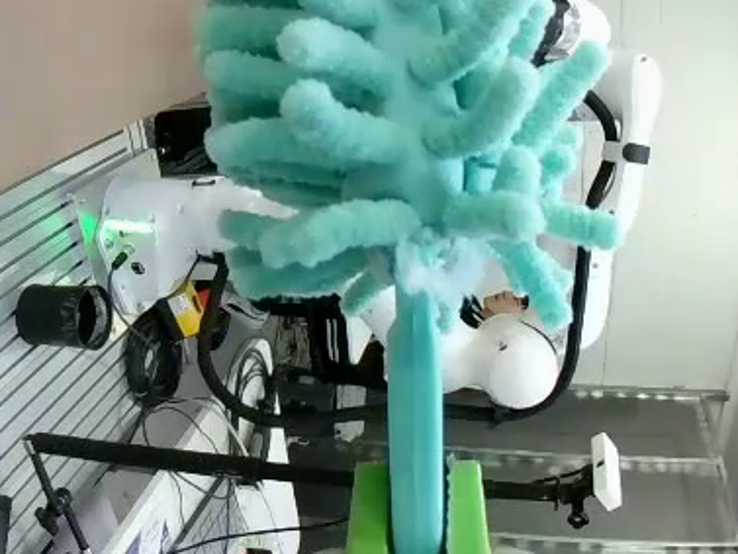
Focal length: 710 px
### Pixel (x=637, y=449) nearer to the lens than pixel (x=703, y=163)? Reply YES or NO.
NO

### How far into the scene is pixel (x=658, y=228), counting from the camera?
3.52m

### What's the depth of pixel (x=138, y=351) in this frame?
1.02m

